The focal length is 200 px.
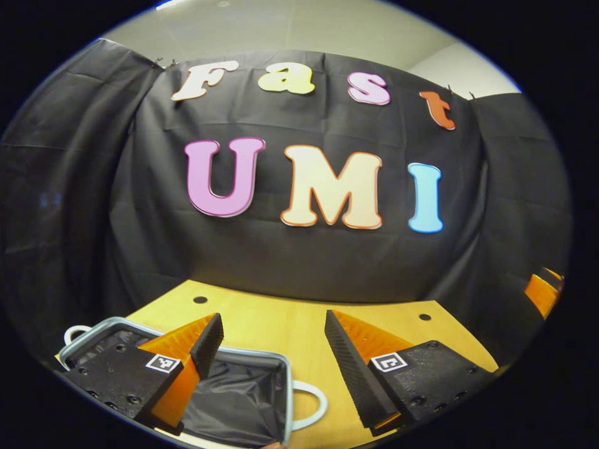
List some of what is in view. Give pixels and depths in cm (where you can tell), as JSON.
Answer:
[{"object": "white loop handle", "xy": [313, 405]}, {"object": "small suitcase", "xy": [244, 399]}, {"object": "wooden table", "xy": [276, 324], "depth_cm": 52.5}]

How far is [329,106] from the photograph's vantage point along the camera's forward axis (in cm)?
60.1

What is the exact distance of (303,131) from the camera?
609mm

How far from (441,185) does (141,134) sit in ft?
4.16

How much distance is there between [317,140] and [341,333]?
64.4cm

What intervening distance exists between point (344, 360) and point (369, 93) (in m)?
0.89

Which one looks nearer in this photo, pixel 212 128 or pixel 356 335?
pixel 356 335

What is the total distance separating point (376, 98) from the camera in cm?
60.1

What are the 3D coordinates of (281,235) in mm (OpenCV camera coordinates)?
(-60, 41, 654)

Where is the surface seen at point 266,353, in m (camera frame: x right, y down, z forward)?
(-0.056, 0.293, 0.316)

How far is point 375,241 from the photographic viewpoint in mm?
652

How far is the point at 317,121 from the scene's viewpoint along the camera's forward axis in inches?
23.81

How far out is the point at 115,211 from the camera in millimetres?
601

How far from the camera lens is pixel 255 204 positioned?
2.087 feet

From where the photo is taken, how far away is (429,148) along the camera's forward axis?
0.61 meters

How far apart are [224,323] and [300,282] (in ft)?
1.02

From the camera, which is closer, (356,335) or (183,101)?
(356,335)
